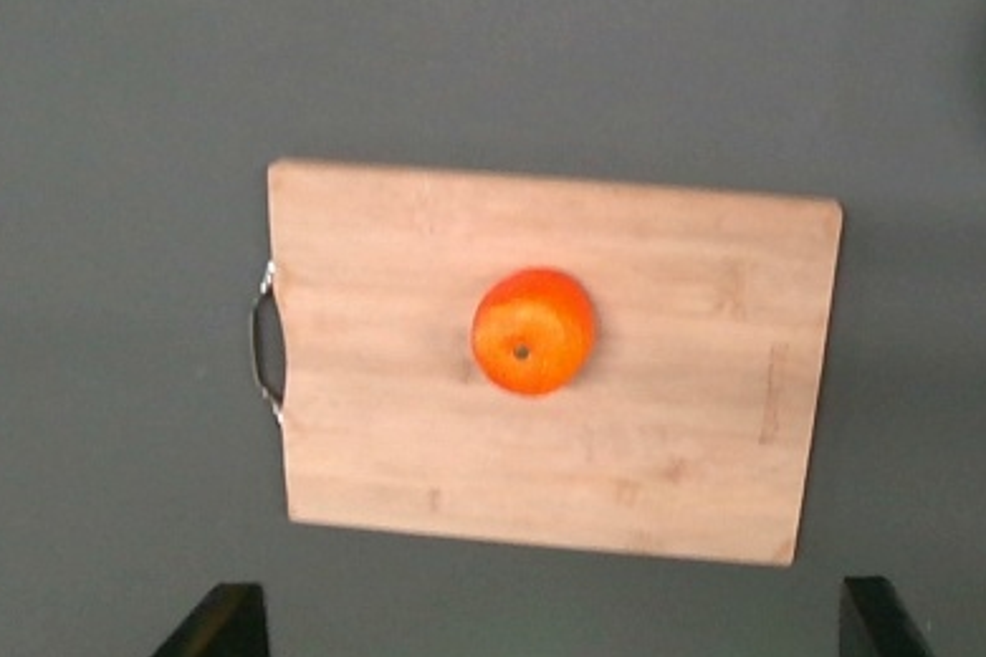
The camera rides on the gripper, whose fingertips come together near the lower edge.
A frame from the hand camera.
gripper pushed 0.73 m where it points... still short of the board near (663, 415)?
no
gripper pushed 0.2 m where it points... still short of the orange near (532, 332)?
yes
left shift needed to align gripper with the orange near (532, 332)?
yes
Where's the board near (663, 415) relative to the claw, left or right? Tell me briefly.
Measured against the claw, the board near (663, 415) lies right.
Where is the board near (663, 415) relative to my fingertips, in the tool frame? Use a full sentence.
It's 0.036 m to the right, 0.062 m down and 0.428 m forward in the gripper's frame.
